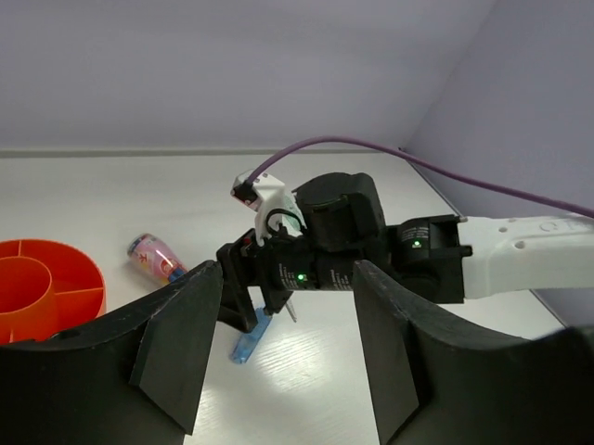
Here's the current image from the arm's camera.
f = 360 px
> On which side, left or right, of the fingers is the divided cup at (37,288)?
Left.
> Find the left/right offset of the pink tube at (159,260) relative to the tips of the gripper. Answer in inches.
Left by 6.9 in.
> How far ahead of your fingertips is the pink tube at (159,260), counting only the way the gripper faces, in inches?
Approximately 7.2 in.
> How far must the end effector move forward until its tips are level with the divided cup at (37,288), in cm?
Approximately 9.2 cm.
